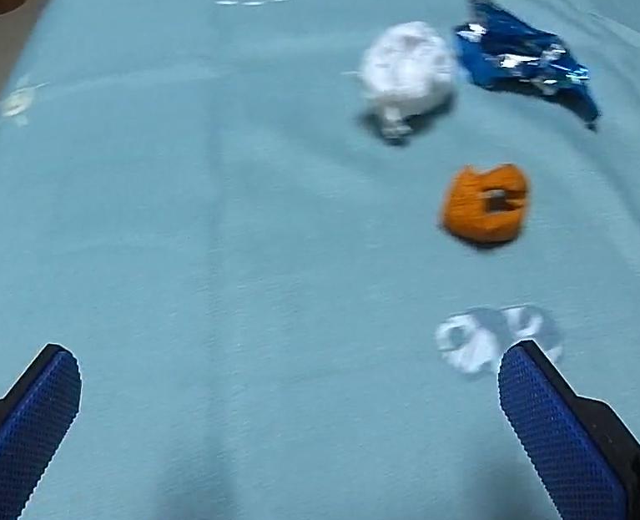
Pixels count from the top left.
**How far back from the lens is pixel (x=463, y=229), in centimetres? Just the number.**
20.6

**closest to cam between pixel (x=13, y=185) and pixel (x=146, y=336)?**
pixel (x=146, y=336)

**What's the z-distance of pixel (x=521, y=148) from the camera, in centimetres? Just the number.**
23.9

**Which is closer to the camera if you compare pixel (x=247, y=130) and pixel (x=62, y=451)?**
pixel (x=62, y=451)

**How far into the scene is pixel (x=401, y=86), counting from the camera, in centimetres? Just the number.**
22.4

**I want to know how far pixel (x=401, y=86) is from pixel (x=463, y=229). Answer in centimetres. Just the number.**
7.2

